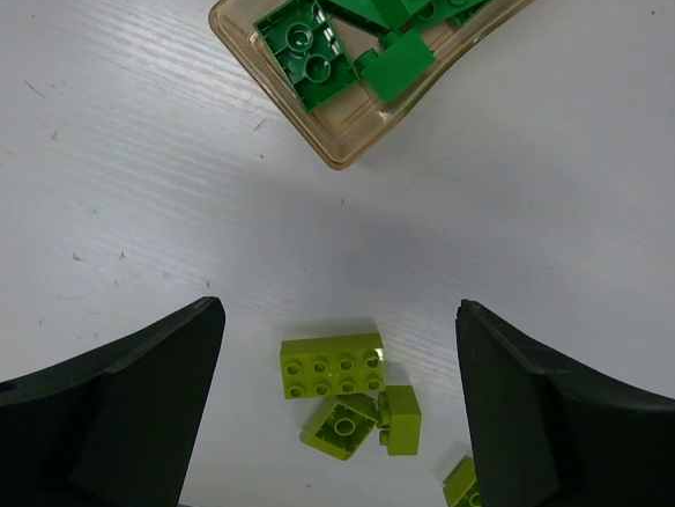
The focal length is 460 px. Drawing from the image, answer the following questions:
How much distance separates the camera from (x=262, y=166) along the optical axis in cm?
25.6

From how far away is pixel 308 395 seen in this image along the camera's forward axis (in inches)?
11.01

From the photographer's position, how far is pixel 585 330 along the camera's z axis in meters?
0.299

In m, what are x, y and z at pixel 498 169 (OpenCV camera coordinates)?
(0.094, -0.049, 0.263)

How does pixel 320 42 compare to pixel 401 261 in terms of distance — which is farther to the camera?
pixel 401 261

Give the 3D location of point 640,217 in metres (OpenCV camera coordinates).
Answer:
(0.190, -0.023, 0.277)

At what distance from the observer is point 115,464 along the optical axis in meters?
0.087

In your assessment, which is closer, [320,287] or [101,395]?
[101,395]

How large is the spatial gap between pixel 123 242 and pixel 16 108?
0.086 m

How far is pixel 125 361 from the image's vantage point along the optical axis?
93 millimetres

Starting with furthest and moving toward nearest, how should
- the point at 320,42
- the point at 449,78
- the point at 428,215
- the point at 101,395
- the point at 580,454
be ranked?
the point at 428,215, the point at 449,78, the point at 320,42, the point at 101,395, the point at 580,454

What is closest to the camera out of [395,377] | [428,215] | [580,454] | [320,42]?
[580,454]

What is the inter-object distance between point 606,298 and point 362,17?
231 mm

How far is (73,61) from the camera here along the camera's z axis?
9.28 inches

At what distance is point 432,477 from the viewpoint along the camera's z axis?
330mm

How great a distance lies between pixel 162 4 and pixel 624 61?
250mm

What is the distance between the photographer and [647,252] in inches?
11.19

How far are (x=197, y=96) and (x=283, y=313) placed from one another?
13.3 cm

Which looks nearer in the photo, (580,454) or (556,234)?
(580,454)

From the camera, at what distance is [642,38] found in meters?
0.245

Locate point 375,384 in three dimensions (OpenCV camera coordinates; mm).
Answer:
(23, 82, 281)

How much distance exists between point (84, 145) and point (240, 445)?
0.213 m

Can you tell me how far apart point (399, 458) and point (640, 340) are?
188mm
